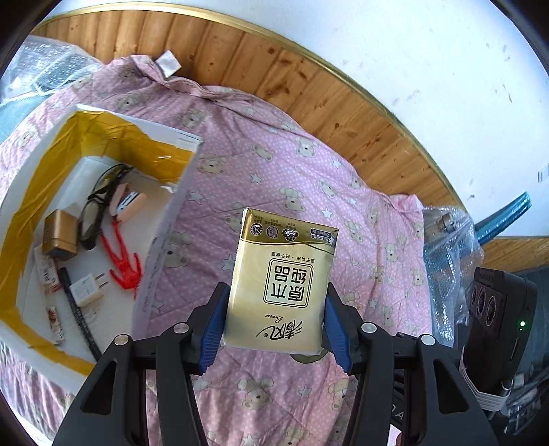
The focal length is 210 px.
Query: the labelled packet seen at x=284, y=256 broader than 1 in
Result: yes
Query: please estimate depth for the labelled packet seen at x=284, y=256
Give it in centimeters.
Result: Roughly 10 cm.
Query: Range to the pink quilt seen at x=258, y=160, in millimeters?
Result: Its depth is about 424 mm.
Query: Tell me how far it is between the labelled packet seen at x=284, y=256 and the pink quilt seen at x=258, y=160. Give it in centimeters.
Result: Straight line: 36 cm.
